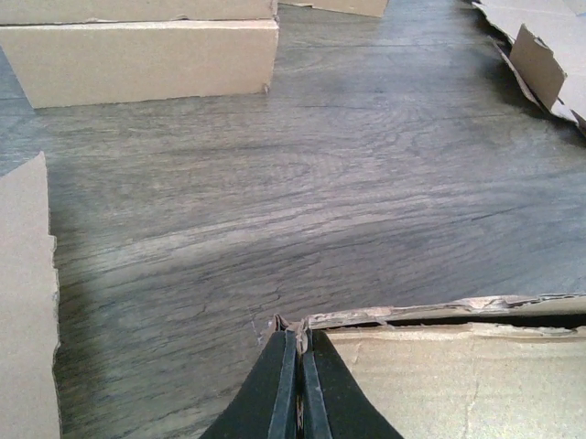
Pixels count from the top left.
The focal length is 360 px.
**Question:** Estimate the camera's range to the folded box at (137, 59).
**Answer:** 0.253 m

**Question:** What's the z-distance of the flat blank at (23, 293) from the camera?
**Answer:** 0.167 m

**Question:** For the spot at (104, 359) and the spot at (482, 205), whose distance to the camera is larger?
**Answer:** the spot at (482, 205)

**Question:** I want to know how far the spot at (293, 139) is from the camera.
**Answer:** 0.297 m

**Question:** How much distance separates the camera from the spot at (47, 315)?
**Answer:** 0.157 m

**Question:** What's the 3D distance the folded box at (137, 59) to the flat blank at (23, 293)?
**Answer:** 0.173 m

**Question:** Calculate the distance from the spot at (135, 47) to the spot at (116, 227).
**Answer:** 0.126 m

